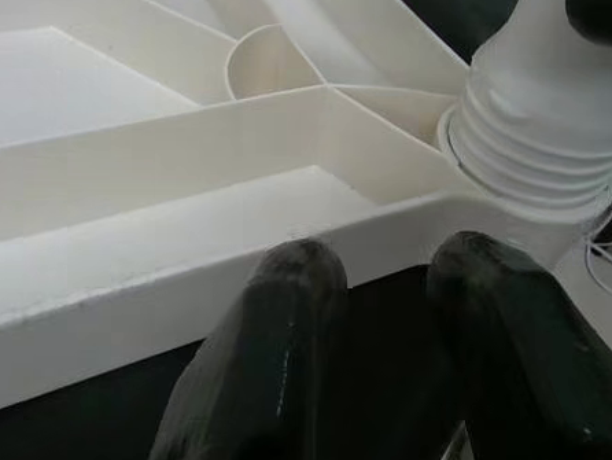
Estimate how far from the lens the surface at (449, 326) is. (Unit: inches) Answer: 3.5 in.
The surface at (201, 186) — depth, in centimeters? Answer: Roughly 15.9 cm.
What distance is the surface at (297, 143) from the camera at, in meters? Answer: Estimated at 0.166 m.
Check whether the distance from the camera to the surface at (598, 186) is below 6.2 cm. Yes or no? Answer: no
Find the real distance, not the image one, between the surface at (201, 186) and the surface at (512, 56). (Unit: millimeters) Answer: roughly 88 mm
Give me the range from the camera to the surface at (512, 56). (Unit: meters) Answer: It's roughly 0.130 m from the lens.
